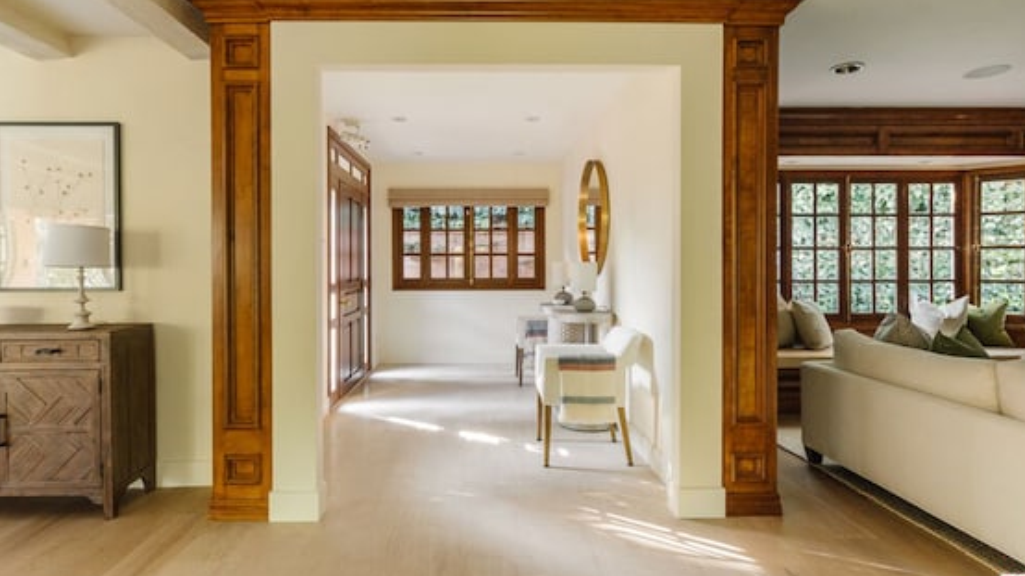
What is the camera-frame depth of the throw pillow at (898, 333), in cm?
334.4
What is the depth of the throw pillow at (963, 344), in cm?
307.6
